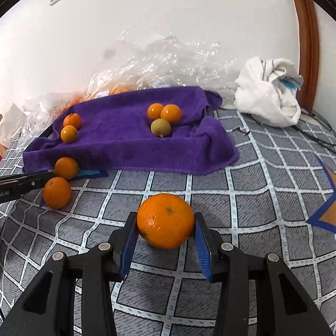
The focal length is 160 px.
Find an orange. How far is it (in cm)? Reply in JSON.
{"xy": [166, 220], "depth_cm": 10.0}
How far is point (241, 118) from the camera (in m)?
0.234
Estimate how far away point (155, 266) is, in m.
0.109
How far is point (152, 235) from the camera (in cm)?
9.9
